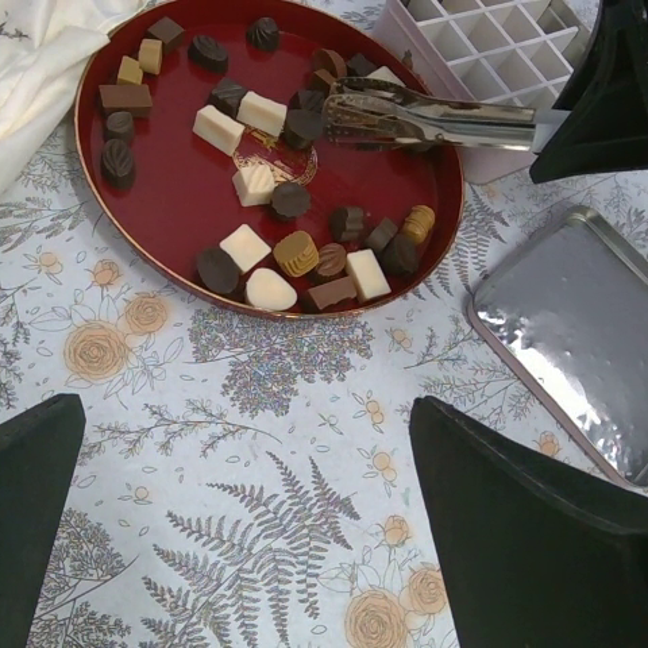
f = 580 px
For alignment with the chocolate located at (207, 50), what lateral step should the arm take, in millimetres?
Left 37 millimetres
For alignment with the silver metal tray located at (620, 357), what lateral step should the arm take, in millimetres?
Right 294 millimetres
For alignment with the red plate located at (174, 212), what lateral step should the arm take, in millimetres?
Left 56 millimetres
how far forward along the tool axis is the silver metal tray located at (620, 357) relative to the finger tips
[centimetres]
19.9 centimetres
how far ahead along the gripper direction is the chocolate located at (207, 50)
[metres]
0.389 metres
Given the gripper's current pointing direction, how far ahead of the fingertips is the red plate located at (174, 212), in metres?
0.248 metres
